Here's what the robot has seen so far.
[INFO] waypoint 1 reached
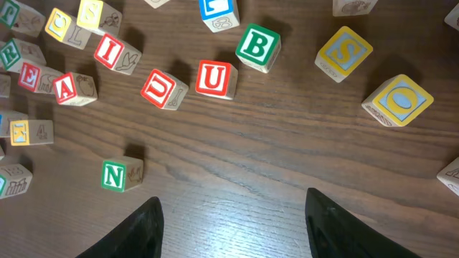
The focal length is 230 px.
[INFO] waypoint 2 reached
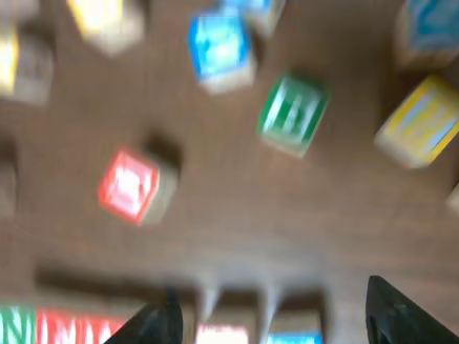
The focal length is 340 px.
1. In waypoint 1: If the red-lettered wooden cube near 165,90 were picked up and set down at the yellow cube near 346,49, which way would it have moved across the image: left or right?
right
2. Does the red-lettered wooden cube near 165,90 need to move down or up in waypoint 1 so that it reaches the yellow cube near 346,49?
up
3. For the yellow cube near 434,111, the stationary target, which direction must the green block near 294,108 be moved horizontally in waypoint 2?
right
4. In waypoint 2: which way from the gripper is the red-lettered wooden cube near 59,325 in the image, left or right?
left
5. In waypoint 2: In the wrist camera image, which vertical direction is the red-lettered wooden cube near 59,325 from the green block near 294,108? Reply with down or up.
down
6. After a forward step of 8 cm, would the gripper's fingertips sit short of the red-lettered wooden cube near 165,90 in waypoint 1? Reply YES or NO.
YES.
